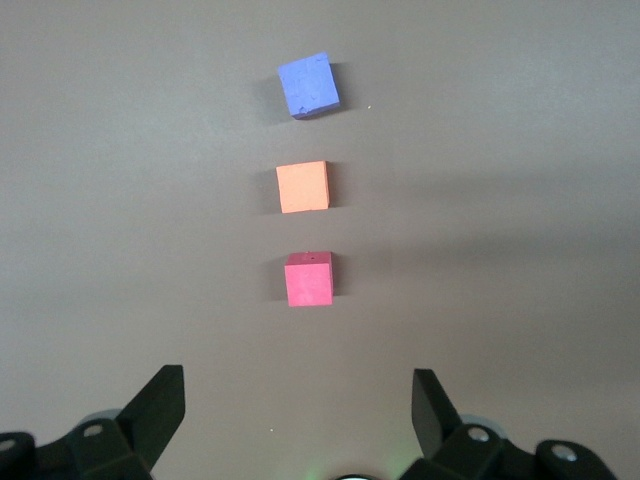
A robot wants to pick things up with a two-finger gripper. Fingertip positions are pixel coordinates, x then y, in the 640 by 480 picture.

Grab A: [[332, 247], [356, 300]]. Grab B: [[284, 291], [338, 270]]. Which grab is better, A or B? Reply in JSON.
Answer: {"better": "B", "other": "slips"}

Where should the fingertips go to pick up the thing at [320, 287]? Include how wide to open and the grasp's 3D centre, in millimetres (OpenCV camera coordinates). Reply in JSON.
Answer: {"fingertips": [[282, 277], [338, 276]], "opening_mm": 80, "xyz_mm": [-18, 47, 550]}

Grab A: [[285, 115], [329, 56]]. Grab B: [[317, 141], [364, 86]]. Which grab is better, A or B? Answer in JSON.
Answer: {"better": "A", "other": "slips"}

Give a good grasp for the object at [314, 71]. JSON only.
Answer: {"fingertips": [[279, 98], [341, 78]]}

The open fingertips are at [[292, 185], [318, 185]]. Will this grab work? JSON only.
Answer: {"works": false, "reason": "too_narrow"}

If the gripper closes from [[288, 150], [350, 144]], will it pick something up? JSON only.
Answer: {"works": false, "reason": "misses"}

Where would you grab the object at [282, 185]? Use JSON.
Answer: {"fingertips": [[275, 188], [335, 182]]}

